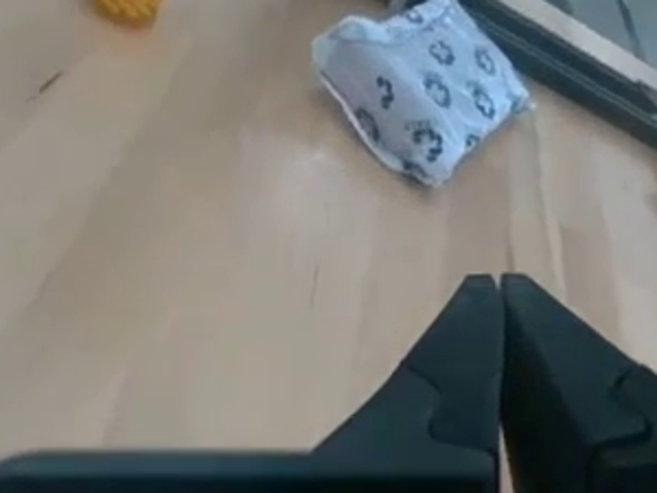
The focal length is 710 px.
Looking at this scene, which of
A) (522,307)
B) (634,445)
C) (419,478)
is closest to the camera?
(419,478)

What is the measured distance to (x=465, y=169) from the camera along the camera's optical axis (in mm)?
498

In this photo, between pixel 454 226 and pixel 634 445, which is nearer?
pixel 634 445

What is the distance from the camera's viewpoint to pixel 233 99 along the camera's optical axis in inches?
17.13

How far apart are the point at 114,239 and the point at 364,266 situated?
0.131 metres

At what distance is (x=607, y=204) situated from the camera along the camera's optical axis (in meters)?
0.558

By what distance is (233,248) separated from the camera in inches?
14.42

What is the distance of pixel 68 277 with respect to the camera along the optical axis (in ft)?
1.043

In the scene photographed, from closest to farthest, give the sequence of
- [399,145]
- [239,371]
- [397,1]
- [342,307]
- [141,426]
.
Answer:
[141,426] < [239,371] < [342,307] < [399,145] < [397,1]

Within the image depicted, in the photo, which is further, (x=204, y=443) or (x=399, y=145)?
(x=399, y=145)

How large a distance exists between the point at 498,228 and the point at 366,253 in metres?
0.115

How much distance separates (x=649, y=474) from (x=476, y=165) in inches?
18.58

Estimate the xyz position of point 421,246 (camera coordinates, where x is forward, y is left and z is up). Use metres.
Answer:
(0.428, -0.058, 0.000)

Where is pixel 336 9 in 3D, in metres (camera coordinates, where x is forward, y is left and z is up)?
(0.554, -0.007, 0.186)

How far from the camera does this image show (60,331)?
30.2 centimetres

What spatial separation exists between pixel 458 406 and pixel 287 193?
13.51 inches

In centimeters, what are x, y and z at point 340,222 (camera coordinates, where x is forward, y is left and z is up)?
(41.0, -0.8, 1.4)

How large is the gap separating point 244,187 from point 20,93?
11.7 cm

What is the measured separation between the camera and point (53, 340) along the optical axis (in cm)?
29.9

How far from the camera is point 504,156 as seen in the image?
0.532 metres

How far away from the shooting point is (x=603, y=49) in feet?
2.450

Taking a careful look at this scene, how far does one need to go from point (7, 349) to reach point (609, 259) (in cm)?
39.6

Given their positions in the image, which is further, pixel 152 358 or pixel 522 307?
pixel 152 358
